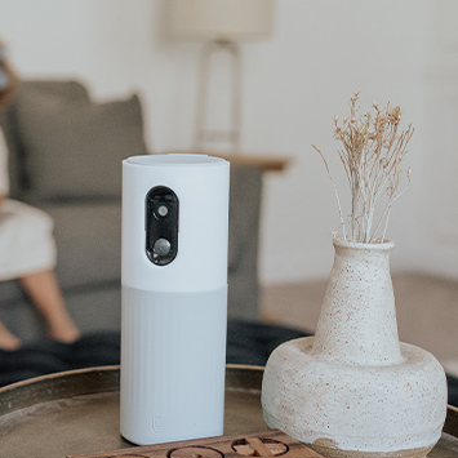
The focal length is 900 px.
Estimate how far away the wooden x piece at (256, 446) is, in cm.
90.1
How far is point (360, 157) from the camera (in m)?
0.908
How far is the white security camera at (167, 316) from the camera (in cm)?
95.6
